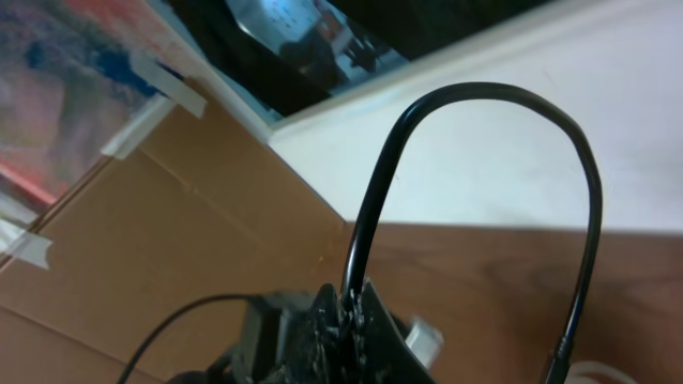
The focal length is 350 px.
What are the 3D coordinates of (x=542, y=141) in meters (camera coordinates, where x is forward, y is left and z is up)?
(0.503, -0.291, 0.073)

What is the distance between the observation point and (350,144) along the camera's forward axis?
0.781m

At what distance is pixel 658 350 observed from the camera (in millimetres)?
431

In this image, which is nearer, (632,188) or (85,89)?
(632,188)

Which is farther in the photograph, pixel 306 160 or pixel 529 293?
pixel 306 160

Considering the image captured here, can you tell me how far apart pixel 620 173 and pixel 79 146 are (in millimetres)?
973

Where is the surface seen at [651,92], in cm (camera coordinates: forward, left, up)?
(37.6, -33.7, 10.8)

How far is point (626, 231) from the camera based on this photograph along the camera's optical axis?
0.545m

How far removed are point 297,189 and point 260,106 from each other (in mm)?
257

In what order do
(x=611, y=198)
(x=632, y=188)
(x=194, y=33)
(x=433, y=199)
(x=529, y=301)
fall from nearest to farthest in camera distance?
(x=632, y=188), (x=611, y=198), (x=529, y=301), (x=433, y=199), (x=194, y=33)

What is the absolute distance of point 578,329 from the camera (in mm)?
498

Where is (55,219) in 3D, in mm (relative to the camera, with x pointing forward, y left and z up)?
(692, 581, -56)

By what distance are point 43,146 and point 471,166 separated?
841 millimetres

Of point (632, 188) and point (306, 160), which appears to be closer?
point (632, 188)

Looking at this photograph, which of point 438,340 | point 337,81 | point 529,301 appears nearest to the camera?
point 438,340

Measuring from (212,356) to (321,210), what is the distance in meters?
0.487

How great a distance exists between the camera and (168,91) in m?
0.838

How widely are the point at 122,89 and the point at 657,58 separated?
0.927 m

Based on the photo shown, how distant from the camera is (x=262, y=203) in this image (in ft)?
3.147

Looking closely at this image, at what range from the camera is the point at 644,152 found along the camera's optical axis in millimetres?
434

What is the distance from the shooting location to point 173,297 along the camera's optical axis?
80.9 cm

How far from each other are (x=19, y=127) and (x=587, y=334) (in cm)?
104.9

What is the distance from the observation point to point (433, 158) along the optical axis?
66.7 cm
